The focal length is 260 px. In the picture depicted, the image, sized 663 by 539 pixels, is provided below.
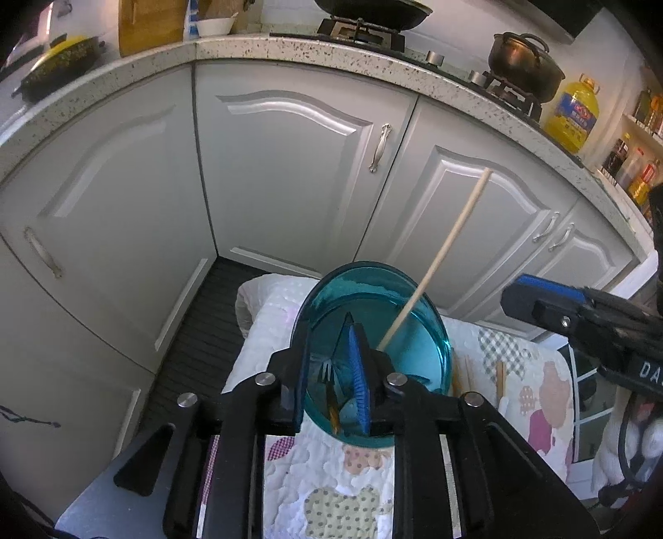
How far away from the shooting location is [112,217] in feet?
1.06

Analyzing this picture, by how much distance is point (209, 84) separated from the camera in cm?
37.9

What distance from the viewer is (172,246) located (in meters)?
0.56

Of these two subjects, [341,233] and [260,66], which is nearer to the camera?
[260,66]

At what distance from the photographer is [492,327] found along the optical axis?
0.83 meters

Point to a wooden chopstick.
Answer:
[439,261]

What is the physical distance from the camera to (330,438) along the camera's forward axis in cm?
22.3

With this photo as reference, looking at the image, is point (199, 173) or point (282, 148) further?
point (199, 173)

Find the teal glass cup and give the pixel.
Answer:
(420, 345)

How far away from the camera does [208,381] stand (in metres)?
0.65

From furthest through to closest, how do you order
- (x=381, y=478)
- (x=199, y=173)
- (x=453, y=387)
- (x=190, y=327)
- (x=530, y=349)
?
(x=190, y=327), (x=199, y=173), (x=530, y=349), (x=453, y=387), (x=381, y=478)

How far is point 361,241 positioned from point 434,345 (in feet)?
1.61

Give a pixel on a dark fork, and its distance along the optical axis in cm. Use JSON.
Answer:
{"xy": [327, 379], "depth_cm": 16.6}

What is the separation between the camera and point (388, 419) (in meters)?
0.07

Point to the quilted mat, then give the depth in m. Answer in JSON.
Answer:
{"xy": [331, 489], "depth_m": 0.187}

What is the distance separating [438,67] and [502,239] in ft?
1.40

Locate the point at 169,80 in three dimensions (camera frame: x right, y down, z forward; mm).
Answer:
(-296, -356, 304)

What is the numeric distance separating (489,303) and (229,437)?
2.875 feet

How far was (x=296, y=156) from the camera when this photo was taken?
494 mm

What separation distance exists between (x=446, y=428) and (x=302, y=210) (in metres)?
0.59

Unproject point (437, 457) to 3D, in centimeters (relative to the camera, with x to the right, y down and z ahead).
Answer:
(2.7, 4.6, 4.6)
